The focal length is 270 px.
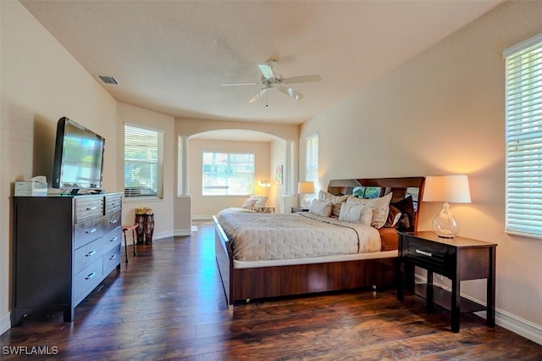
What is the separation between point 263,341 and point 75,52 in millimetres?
3670

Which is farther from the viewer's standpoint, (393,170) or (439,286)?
(393,170)

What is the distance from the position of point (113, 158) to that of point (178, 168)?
1.51m

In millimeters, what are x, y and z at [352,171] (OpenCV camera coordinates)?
(1403, -153, 4566)

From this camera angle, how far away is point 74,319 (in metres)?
2.34

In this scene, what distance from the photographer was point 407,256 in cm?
268

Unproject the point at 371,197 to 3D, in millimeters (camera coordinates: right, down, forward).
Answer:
(1451, 239, 3848)

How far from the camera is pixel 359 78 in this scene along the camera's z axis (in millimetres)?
3871

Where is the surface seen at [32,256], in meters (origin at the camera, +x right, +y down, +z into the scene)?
(-2.00, 0.64, 2.23)

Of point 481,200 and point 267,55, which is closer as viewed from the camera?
point 481,200

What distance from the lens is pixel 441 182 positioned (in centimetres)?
252

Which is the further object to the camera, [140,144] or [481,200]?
[140,144]

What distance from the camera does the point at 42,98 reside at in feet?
8.67

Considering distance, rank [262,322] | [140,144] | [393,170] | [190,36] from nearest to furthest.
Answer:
1. [262,322]
2. [190,36]
3. [393,170]
4. [140,144]

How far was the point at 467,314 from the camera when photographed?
8.18 ft

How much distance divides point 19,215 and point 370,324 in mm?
3084

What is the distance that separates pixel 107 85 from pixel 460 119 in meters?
4.78

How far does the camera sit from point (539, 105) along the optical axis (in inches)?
81.4

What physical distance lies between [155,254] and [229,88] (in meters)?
3.03

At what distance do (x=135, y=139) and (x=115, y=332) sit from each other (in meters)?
4.09

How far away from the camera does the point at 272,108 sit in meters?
5.41

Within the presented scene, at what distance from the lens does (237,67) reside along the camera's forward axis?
3.46 metres

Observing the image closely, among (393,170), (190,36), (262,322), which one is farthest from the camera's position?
(393,170)
